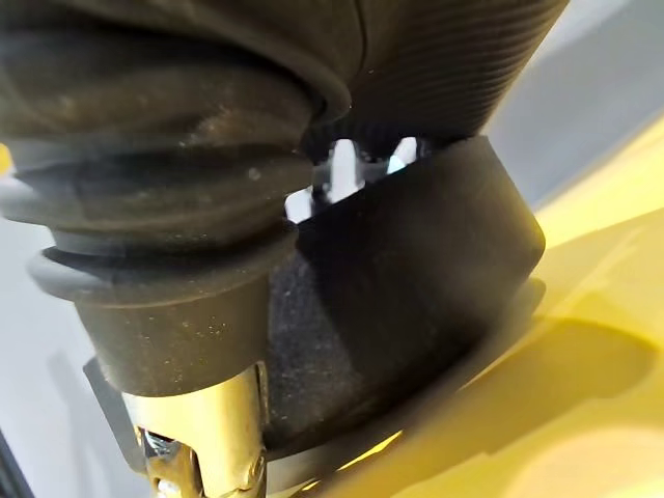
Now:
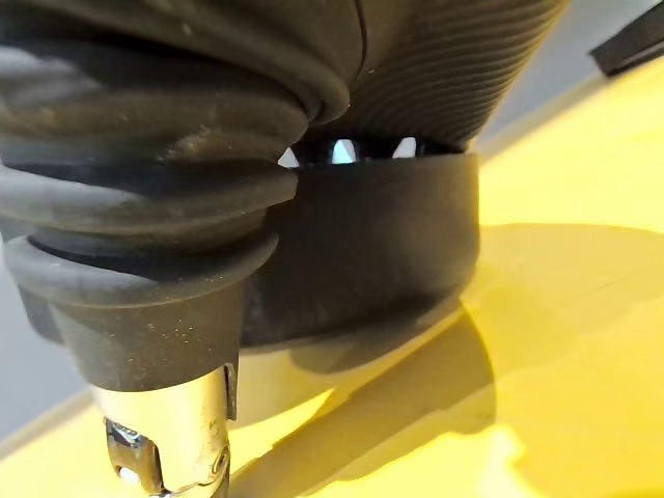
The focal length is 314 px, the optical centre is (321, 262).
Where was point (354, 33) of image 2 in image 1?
on the gripper
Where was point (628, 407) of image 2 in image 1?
out of view
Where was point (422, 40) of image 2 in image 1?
on the gripper
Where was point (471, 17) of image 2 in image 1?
on the gripper
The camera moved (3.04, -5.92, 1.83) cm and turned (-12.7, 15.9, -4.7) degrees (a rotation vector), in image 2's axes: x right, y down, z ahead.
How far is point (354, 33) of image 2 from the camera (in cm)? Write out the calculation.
Match in image 1: it moves with the camera, so can't triangulate
Depth ≈ 5.2 cm
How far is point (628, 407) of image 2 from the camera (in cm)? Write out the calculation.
Match in image 1: out of view, so can't triangulate
Depth ≈ 6.3 cm
